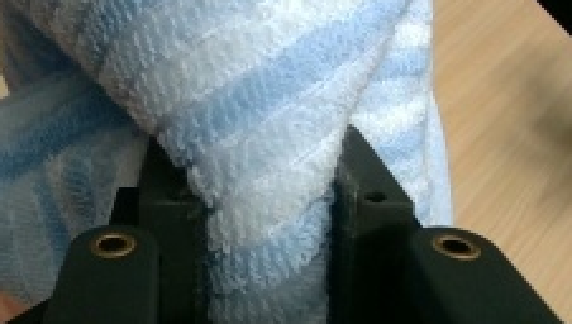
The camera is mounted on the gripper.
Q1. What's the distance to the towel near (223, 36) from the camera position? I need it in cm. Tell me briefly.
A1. About 8.0 centimetres from the camera.

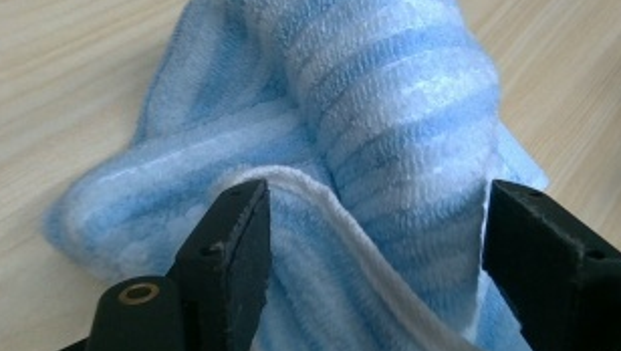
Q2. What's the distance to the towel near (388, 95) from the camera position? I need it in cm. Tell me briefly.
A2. About 10.0 centimetres from the camera.

